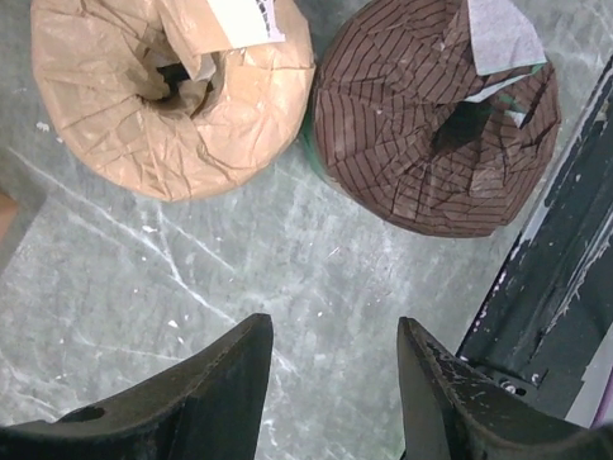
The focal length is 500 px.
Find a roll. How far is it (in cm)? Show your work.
Location: (440, 146)
Edges: (344, 27), (523, 203)
Size in pixels = sqrt((523 - 344)^2 + (203 - 27)^2) = 251 px
Real size: about 11.5 cm
Distance = focal length * real size / size in pixels = 500 * 11.5 / 251 = 22.9 cm
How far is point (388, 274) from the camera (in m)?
0.367
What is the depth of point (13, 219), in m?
0.300
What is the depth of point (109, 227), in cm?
31.6
